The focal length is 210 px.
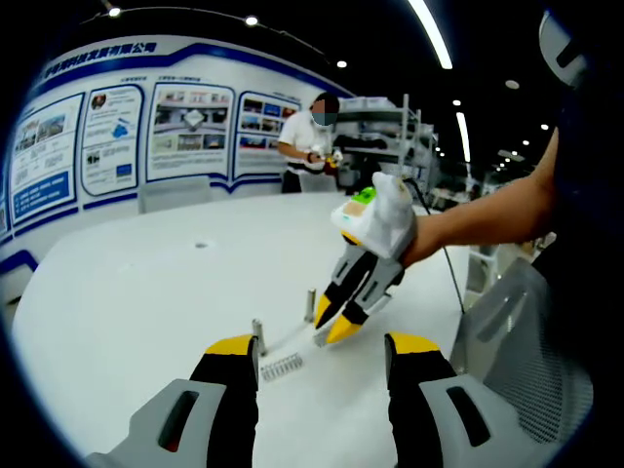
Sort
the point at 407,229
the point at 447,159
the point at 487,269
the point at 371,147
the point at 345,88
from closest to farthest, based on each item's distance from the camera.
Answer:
1. the point at 407,229
2. the point at 487,269
3. the point at 371,147
4. the point at 345,88
5. the point at 447,159

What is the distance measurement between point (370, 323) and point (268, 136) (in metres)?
2.63

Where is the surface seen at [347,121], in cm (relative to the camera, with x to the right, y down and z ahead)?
(46.8, -183.3, 281.4)

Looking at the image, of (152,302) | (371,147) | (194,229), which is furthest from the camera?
(371,147)

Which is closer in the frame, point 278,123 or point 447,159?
point 278,123

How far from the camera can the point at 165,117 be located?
4.453 feet

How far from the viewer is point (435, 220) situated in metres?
0.23

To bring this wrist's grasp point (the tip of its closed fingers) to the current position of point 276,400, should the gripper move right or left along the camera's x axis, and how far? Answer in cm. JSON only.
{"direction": "left", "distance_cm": 4.8}

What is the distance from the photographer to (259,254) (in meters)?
0.50

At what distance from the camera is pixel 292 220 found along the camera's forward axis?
813 mm

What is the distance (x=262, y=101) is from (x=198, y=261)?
2473 mm

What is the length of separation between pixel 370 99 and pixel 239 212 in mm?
2312

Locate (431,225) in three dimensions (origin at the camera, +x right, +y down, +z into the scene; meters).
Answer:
(0.137, -0.017, 0.222)

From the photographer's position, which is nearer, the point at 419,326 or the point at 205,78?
the point at 419,326

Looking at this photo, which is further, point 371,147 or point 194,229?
point 371,147

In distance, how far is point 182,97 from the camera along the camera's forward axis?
139.7cm

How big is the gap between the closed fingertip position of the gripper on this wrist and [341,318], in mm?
122

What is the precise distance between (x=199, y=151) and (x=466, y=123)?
5.37 m

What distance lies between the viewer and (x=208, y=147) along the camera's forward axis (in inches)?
73.57

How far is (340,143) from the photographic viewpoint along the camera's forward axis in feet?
8.36

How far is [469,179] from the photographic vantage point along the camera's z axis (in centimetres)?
373.8

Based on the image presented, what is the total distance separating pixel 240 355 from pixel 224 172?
2.44m

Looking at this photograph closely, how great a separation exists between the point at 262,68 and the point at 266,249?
102.89 inches

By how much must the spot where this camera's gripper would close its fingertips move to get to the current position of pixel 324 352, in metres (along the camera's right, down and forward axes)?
(0.005, 0.092, 0.130)

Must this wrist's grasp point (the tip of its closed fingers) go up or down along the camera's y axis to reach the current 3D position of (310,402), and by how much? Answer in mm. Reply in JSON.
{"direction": "down", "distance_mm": 118}

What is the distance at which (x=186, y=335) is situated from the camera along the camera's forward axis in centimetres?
22.9

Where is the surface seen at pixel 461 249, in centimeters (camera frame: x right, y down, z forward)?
(57.7, 3.9, 68.1)
